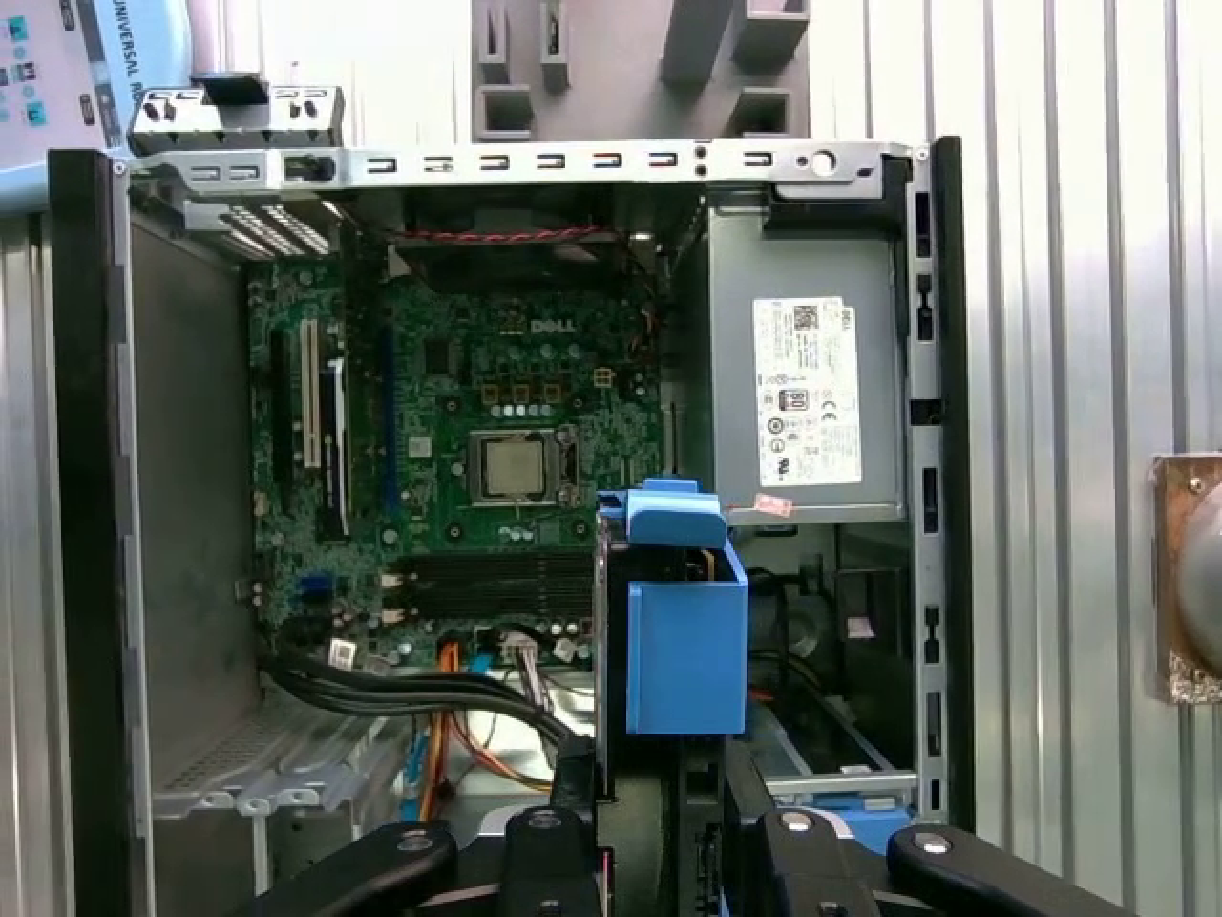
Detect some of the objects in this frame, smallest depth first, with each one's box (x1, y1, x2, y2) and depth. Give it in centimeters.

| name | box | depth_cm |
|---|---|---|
| metal expansion slot bracket | [130, 76, 344, 155] | 33.5 |
| green computer motherboard | [248, 258, 663, 667] | 44.9 |
| rusty metal plate | [1153, 453, 1222, 705] | 46.8 |

